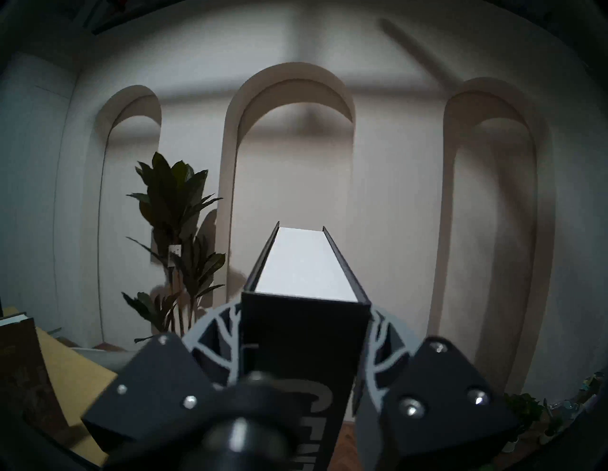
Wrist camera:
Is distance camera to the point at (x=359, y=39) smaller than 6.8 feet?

yep

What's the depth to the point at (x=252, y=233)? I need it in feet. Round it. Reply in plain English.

5 feet or so.

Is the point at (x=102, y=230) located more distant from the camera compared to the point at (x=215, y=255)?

yep

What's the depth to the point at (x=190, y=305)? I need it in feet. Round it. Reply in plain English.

Maybe 5 feet.

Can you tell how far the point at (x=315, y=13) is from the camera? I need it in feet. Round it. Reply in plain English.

Looks like 4 feet.

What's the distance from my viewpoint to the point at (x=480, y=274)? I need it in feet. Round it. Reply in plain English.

4 feet from the camera.

